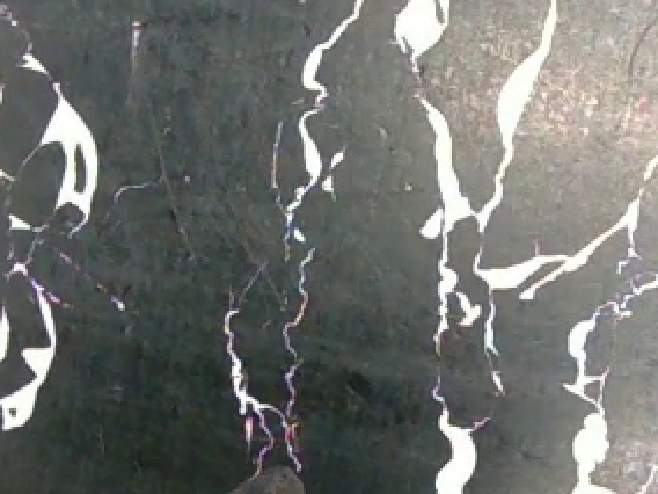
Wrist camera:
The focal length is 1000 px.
viewer distance to point [420, 126] (cm) = 24
point [566, 28] camera depth (cm) = 24
depth reading for point [140, 237] (cm) = 25
line length point [420, 126] to point [140, 237] (cm) = 7
true distance point [110, 369] to point [432, 400] (cm) = 8
